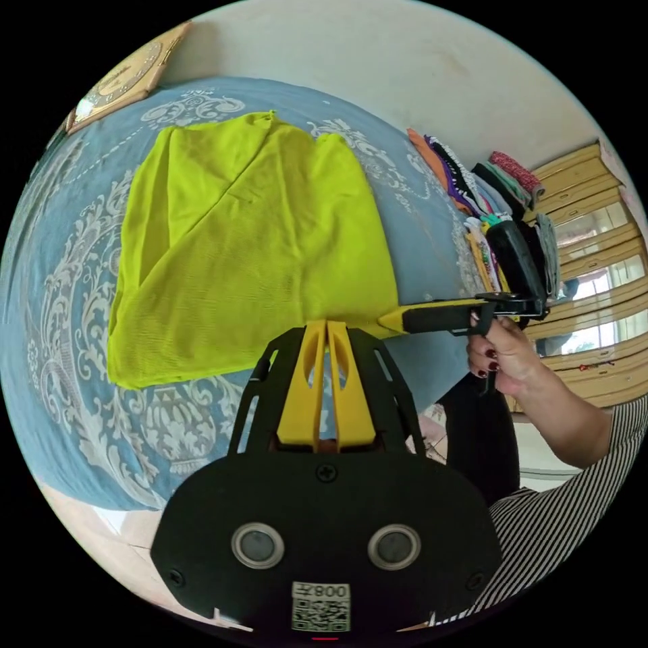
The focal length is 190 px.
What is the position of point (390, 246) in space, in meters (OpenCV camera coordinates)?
(0.117, -0.149, 0.308)

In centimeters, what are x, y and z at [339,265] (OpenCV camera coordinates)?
(1.8, -7.9, 22.6)

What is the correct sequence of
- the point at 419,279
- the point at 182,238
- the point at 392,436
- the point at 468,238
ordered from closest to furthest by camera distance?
the point at 392,436 → the point at 182,238 → the point at 419,279 → the point at 468,238

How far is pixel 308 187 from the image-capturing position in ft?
0.738

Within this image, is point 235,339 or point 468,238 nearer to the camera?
point 235,339

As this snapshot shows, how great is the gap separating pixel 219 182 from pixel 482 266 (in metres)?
0.772

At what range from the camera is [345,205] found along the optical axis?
23.9 centimetres

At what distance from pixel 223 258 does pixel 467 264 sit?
0.656 metres

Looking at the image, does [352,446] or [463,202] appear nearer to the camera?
[352,446]

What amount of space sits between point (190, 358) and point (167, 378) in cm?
3.6

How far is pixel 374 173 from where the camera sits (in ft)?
1.170

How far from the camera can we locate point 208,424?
0.145 meters

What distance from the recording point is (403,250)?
32.6 cm

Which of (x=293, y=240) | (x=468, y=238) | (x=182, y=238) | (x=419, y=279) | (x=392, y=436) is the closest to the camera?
(x=392, y=436)

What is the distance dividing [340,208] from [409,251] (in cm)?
17.5

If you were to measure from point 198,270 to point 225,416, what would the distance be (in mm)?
136

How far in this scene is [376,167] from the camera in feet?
1.214

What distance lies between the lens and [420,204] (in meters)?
0.420

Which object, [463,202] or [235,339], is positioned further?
[463,202]

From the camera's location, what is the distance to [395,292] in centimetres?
27.1

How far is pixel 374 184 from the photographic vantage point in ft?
1.115

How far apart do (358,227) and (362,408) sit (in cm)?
24.6

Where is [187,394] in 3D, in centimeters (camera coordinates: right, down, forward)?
(-12.9, 6.1, 14.4)
